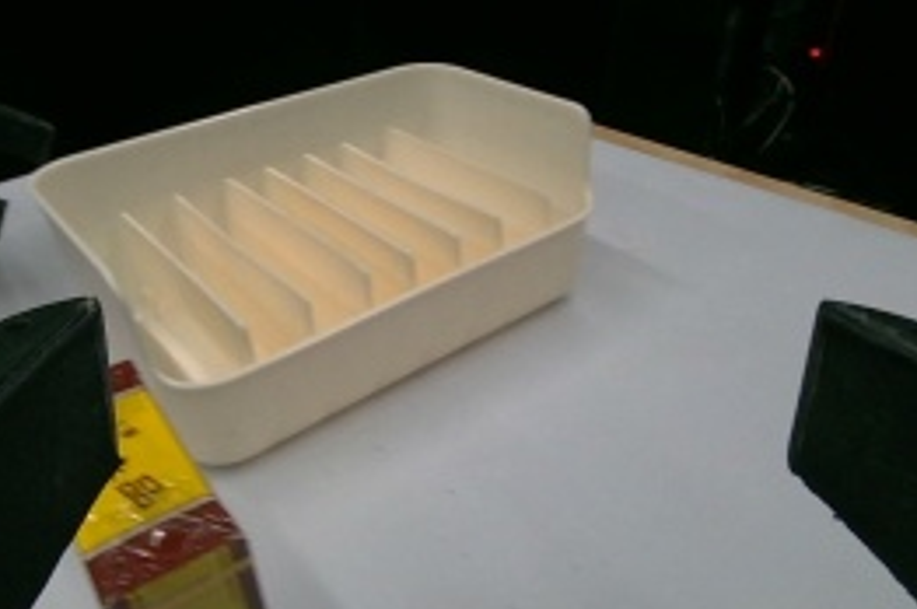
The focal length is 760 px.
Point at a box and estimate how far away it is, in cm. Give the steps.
Position in the image: (173, 582)
Edges: (92, 587), (238, 528)
Apparent size = √((238 - 92)² + (587 - 528)²) = 157 px
Actual size ≈ 2.3 cm
Depth = focal length × actual size / apparent size = 760 × 2.3 / 157 = 11.1 cm
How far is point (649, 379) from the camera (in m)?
0.331
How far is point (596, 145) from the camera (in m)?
0.547
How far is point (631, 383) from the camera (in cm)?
32.9
